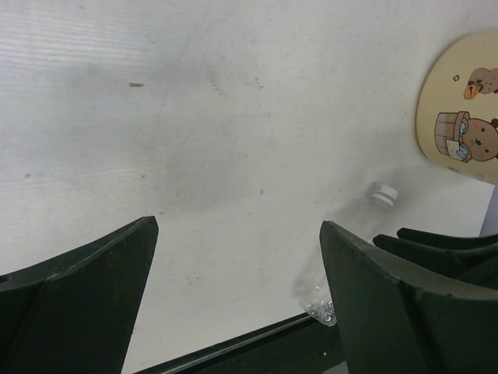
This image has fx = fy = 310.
Which side of the photo is the bottle @ (369, 213) on, left or right? Right.
If this photo were printed and then turned round through a full circle, which side would the bottle @ (369, 213) be on, right or left? Right.
Reading the camera's view from left to right, is the gripper reached after the white cap @ (384, 196)? No.
Which way should the camera pan to bring the white cap @ (384, 196) to the middle of the frame: right or left? Right.
